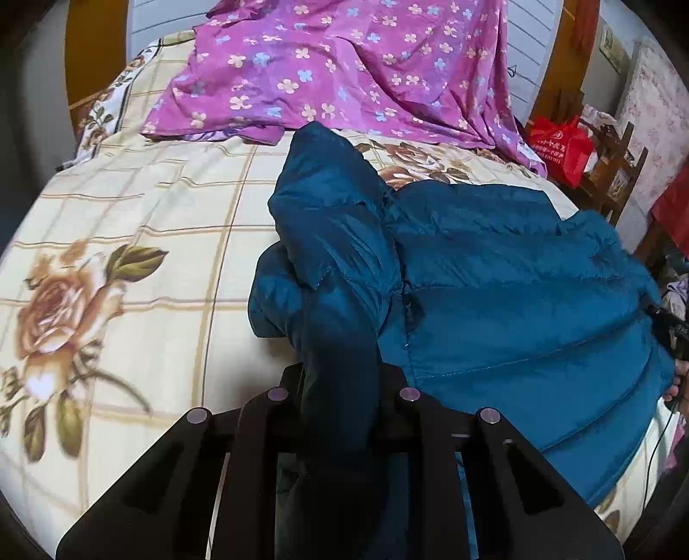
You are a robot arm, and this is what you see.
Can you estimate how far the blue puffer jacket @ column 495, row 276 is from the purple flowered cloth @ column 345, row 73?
64 centimeters

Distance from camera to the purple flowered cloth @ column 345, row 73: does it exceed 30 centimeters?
yes

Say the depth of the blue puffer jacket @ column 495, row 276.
17 centimeters

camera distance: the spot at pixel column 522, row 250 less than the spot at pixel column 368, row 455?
no

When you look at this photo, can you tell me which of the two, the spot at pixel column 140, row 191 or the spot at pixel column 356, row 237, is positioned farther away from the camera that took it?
the spot at pixel column 140, row 191

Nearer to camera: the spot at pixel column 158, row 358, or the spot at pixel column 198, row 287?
the spot at pixel column 158, row 358

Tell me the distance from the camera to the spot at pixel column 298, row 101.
45 centimeters

